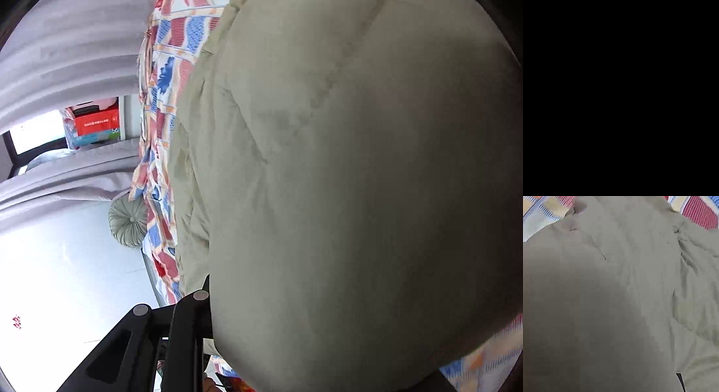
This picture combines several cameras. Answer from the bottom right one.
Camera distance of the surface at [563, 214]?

About 8.2 in.

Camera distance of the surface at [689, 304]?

About 6.3 in.

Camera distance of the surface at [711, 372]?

About 5.5 in.

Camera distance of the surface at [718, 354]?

About 5.9 in.

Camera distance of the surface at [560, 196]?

About 8.2 in.

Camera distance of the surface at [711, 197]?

About 16.3 in.

